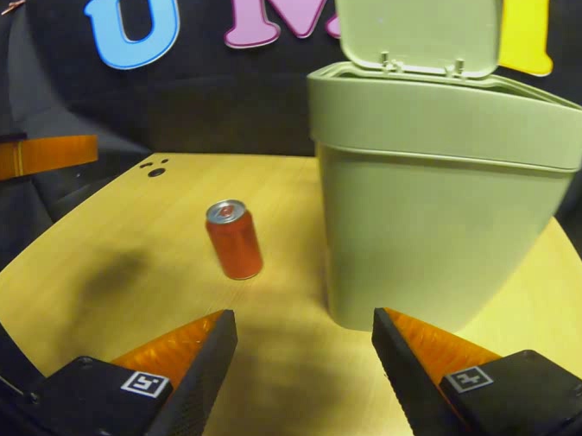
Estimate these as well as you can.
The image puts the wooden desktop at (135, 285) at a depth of 37.1 cm.
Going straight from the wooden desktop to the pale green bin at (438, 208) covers 44.0 cm.
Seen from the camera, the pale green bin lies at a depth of 16.3 cm.
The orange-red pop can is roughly 6.0 cm across.
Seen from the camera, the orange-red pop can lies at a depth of 33.8 cm.
